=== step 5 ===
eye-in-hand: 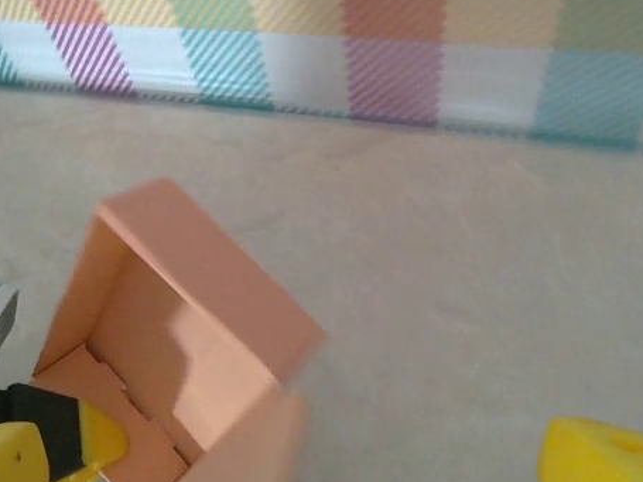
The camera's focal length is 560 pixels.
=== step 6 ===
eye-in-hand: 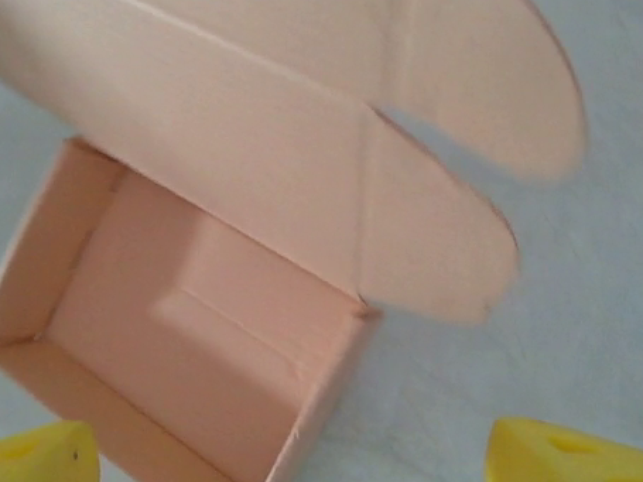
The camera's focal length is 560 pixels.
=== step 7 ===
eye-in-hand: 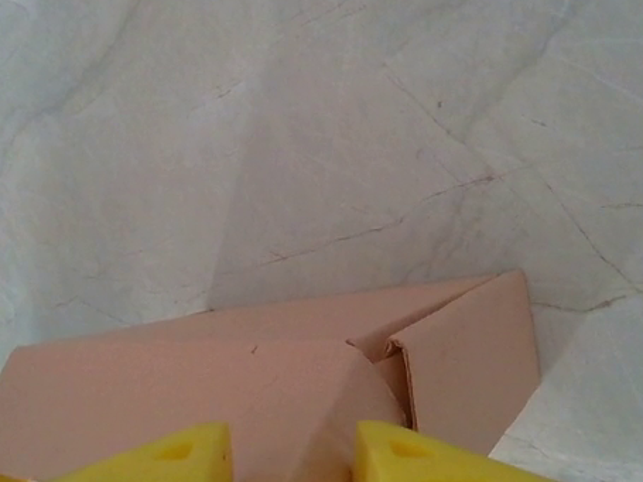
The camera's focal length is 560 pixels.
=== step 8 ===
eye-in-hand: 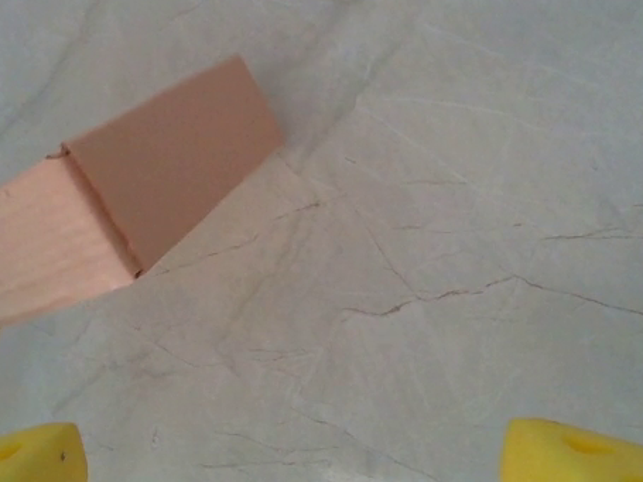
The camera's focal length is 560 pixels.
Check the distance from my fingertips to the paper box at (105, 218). It's 8.5 cm.
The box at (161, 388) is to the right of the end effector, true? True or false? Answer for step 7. False
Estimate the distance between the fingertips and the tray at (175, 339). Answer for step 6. 18.6 cm, roughly.
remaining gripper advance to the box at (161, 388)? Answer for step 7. 4.0 cm.
